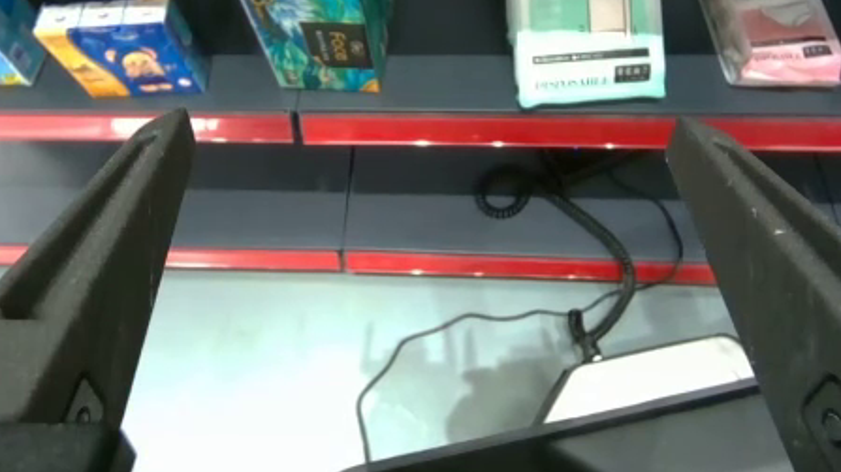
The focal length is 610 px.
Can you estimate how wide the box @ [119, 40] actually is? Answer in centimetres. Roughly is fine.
16
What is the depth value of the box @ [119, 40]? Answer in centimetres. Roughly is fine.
70
